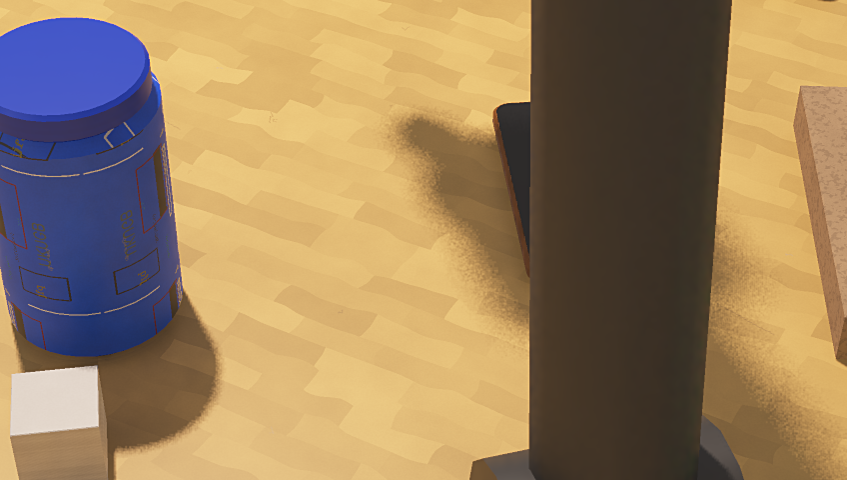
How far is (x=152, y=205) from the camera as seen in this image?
823mm

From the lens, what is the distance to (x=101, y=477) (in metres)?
0.799

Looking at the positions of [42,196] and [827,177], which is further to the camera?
[827,177]

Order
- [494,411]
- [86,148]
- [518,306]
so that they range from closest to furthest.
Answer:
[86,148]
[494,411]
[518,306]

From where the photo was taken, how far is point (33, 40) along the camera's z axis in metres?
0.810

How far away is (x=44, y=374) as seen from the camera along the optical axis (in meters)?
0.801

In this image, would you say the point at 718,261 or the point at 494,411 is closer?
the point at 494,411

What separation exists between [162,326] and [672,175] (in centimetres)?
41.0

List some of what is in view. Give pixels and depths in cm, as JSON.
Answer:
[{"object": "jar", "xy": [84, 189], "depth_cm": 79.0}]

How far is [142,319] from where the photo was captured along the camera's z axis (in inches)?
33.65

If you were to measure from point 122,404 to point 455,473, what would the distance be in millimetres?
164

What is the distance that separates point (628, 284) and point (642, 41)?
0.082 meters

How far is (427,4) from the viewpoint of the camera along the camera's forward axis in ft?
3.611

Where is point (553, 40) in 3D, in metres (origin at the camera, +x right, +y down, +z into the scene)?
(0.037, -0.057, 0.504)

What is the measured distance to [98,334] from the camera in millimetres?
848

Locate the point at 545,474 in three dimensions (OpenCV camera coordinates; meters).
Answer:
(0.041, 0.079, 0.595)

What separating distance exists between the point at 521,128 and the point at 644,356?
45.1 centimetres

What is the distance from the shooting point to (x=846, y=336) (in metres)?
0.856
